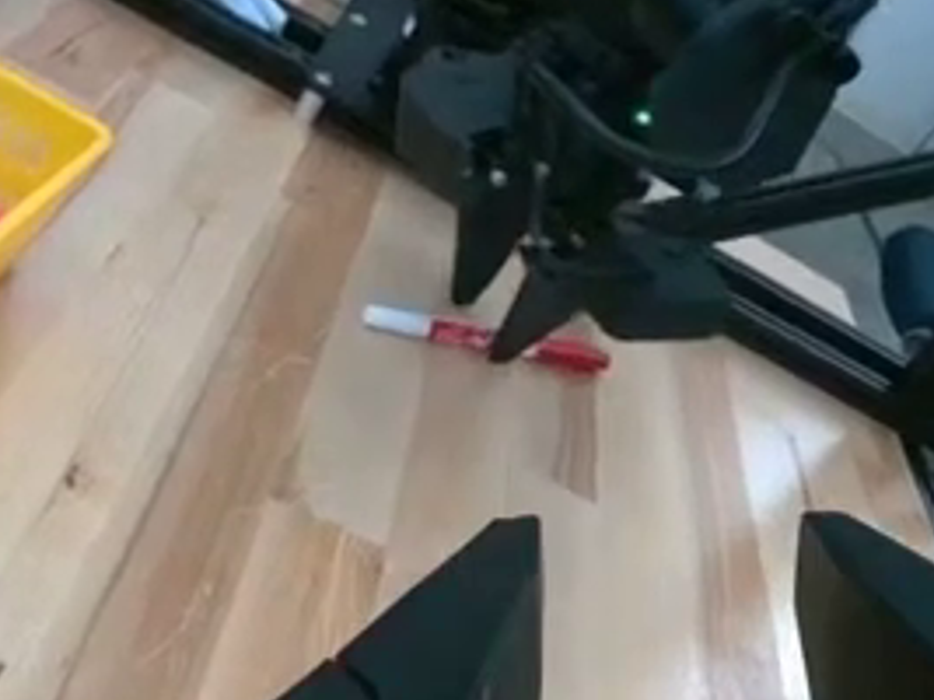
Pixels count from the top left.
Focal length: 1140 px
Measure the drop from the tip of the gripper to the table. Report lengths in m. 0.210 m
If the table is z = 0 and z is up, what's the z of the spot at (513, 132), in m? 0.113 m
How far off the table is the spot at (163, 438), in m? 0.000 m
